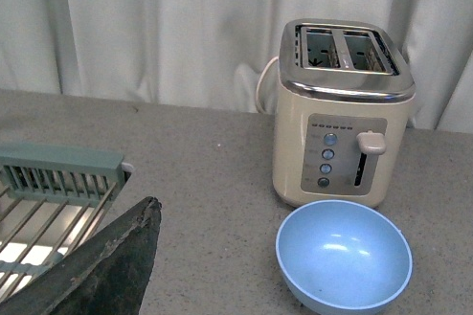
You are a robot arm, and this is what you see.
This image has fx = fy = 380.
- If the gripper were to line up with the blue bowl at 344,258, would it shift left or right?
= right
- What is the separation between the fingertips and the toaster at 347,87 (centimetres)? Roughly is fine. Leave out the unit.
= 31
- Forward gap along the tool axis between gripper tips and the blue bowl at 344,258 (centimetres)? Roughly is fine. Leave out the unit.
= 23
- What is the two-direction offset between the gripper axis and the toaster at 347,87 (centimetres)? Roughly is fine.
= right by 6 / down by 8
